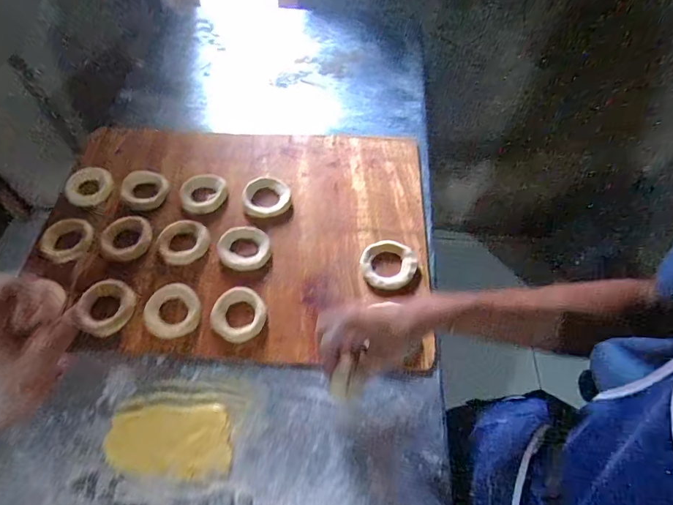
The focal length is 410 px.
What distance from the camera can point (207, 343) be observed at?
548mm

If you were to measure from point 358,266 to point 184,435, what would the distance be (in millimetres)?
316

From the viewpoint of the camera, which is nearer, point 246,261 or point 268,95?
point 246,261

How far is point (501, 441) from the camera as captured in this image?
50.2 centimetres

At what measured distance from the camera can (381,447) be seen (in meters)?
0.488

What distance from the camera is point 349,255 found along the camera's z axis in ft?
2.022

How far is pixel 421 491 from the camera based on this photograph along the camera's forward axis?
469mm

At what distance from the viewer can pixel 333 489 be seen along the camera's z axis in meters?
0.462

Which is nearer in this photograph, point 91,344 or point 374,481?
point 374,481

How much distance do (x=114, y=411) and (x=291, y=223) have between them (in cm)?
35.3

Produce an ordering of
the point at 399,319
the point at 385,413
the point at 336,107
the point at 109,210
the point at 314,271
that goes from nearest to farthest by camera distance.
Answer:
the point at 399,319 → the point at 385,413 → the point at 314,271 → the point at 109,210 → the point at 336,107

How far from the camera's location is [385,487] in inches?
18.43

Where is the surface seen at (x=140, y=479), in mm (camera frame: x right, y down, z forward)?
(-227, 262, 462)

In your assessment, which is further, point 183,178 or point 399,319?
point 183,178

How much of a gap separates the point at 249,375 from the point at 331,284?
16.7 centimetres

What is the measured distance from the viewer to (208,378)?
20.69 inches

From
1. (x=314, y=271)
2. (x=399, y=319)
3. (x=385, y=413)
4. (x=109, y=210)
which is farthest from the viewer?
(x=109, y=210)

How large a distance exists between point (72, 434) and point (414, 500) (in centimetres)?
41.5

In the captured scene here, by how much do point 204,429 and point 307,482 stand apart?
0.136 meters

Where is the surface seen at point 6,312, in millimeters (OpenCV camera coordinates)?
(-317, 58, 376)

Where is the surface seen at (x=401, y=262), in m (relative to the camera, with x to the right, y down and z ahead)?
(0.094, 0.014, 0.609)

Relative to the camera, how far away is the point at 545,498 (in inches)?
15.86

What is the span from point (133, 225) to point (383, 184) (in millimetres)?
414
